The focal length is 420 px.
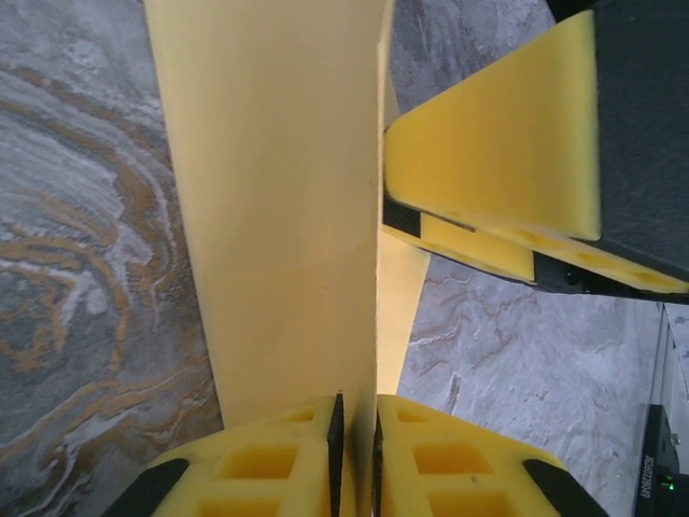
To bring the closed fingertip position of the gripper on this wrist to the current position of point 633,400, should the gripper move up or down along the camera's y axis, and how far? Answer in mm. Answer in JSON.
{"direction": "down", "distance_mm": 85}

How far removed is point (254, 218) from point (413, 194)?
0.118 ft

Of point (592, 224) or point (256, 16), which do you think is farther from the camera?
point (256, 16)

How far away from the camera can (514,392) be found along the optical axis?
191mm

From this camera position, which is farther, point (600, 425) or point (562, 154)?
point (600, 425)

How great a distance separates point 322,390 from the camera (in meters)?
0.097

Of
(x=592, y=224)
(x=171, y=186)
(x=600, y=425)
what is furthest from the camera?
(x=600, y=425)

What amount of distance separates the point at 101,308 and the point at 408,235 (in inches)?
3.20

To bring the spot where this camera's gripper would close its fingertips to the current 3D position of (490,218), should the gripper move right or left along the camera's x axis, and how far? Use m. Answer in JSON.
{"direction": "right", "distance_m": 0.024}

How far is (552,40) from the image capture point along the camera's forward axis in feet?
0.217

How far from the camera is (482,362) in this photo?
0.174 meters

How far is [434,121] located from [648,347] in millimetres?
482

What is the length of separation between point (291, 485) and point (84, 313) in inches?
1.85

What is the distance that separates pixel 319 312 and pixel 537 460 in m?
0.053

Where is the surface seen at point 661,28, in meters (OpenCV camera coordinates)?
(0.048, -0.035, 0.064)

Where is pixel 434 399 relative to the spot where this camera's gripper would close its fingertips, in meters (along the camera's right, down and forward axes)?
(0.028, 0.013, 0.053)

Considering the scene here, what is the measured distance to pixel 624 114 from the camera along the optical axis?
0.212 feet

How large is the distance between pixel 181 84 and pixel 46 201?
1.49 inches

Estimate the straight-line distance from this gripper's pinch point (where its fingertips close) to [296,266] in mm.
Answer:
36

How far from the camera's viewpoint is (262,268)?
0.095m

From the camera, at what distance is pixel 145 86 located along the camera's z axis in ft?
0.290

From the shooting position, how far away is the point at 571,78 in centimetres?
6.5

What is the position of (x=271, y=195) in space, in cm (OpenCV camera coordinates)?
(-1.8, -1.4, 9.6)

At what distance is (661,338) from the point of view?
1.654 feet

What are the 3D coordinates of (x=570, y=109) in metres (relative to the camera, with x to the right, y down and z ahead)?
(0.034, -0.023, 0.065)

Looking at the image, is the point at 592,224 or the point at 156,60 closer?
the point at 592,224

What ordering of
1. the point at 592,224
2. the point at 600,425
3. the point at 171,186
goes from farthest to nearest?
1. the point at 600,425
2. the point at 171,186
3. the point at 592,224
